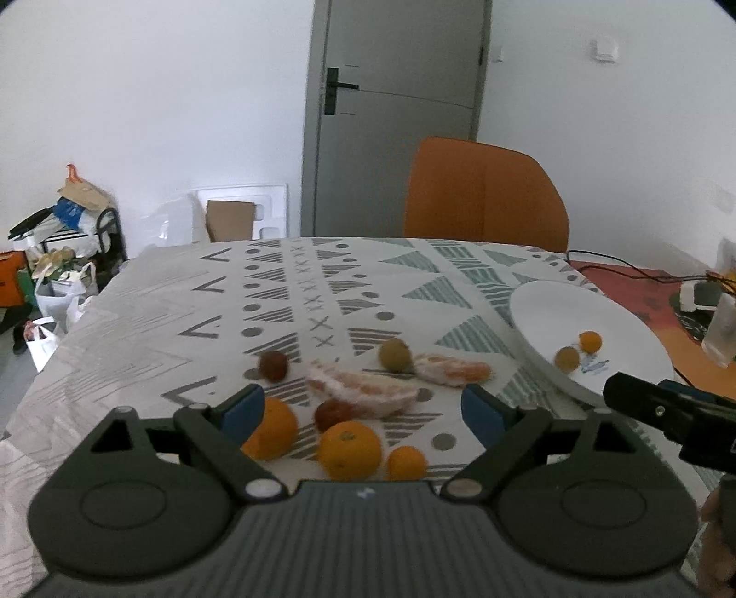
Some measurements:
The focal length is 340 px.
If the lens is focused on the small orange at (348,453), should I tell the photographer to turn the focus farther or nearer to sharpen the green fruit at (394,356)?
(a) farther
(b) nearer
a
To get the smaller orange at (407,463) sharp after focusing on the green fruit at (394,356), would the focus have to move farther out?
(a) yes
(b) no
b
